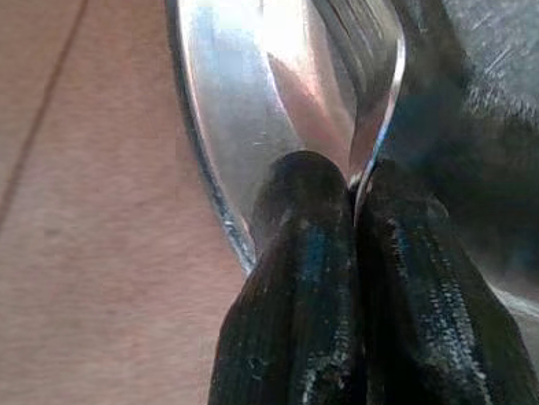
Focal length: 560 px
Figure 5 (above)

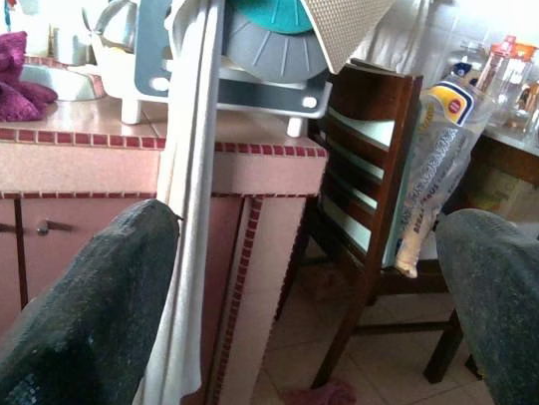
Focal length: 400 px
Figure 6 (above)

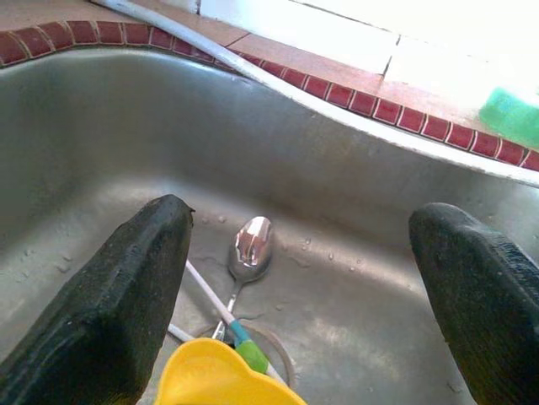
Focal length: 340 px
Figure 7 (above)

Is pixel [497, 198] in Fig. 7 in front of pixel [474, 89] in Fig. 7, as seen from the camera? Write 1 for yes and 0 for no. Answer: 1
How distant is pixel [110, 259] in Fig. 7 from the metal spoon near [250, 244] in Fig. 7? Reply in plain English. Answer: Going straight from the metal spoon near [250, 244] in Fig. 7 to pixel [110, 259] in Fig. 7 covers 247mm.
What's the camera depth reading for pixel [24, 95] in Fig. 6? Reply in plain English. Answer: The depth of pixel [24, 95] in Fig. 6 is 521mm.
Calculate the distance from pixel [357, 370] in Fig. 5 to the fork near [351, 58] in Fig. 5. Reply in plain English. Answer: The vector from pixel [357, 370] in Fig. 5 to the fork near [351, 58] in Fig. 5 has a length of 77mm.
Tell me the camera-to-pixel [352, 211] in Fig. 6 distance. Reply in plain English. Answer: The estimated depth of pixel [352, 211] in Fig. 6 from the camera is 920mm.
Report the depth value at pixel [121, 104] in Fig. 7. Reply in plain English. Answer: Measured from the camera, pixel [121, 104] in Fig. 7 is 282mm away.
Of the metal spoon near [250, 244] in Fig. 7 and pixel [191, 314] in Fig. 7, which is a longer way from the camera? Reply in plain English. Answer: Between the metal spoon near [250, 244] in Fig. 7 and pixel [191, 314] in Fig. 7, the object deeper in the scene is the metal spoon near [250, 244] in Fig. 7.
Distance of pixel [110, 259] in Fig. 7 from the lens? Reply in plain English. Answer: The depth of pixel [110, 259] in Fig. 7 is 66mm.
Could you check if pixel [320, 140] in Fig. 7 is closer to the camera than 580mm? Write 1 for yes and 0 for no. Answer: 1
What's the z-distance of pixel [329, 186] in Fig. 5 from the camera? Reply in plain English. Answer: The range from the camera to pixel [329, 186] in Fig. 5 is 85mm.
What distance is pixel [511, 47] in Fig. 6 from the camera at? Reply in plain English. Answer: The camera sees pixel [511, 47] in Fig. 6 at a depth of 1240mm.
